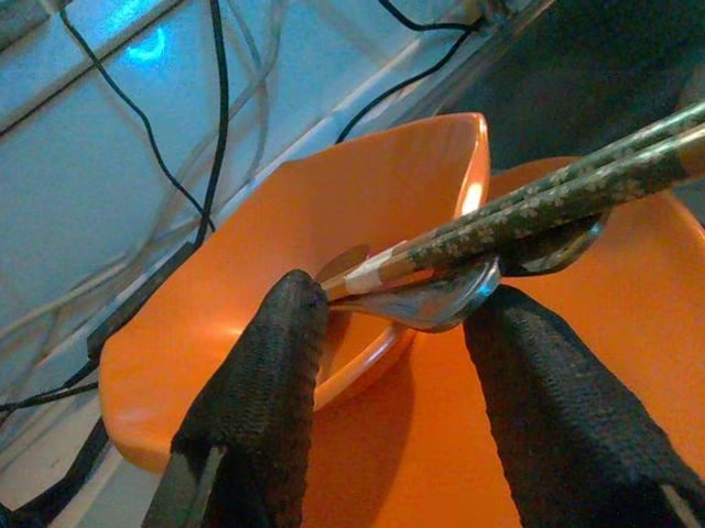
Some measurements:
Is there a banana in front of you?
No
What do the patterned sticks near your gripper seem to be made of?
Wood or bamboo
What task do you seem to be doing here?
Moving utensils at an orange container
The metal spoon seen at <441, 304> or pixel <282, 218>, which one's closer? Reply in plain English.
The metal spoon seen at <441, 304>, by the look of it.
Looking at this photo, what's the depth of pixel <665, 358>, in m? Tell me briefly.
Somewhere near 0.128 m.
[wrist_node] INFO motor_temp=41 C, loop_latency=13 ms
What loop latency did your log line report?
The log line reported a loop latency of 13 ms.
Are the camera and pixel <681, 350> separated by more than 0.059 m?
Yep
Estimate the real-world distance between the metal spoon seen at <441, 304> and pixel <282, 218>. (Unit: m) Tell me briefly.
0.185 m
